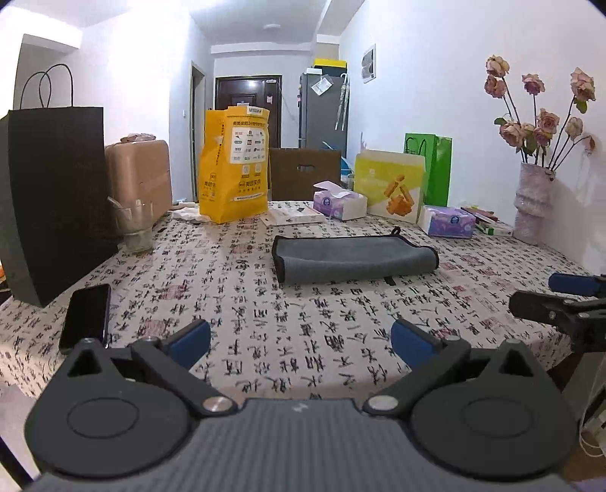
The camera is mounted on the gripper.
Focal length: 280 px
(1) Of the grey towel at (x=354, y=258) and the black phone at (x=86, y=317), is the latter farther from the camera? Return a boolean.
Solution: false
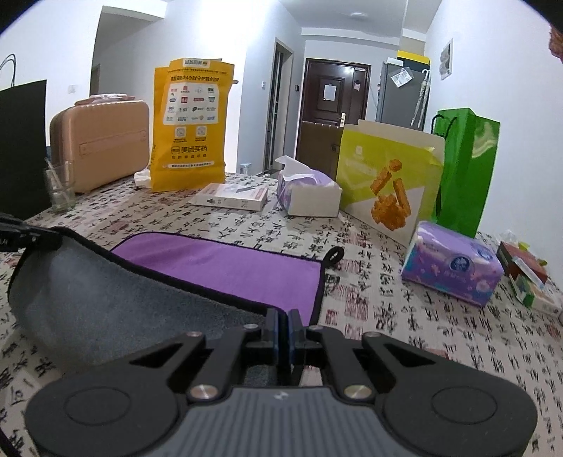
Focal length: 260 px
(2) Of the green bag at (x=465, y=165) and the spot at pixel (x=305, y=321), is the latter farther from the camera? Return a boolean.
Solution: false
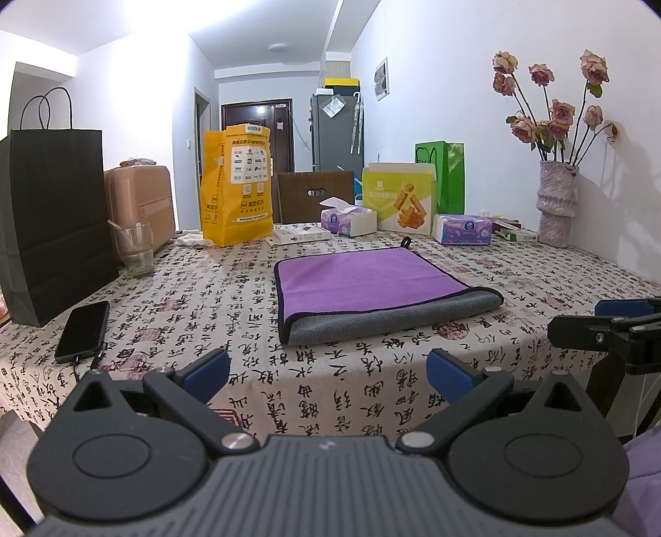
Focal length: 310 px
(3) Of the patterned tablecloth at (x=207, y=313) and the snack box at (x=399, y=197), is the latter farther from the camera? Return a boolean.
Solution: true
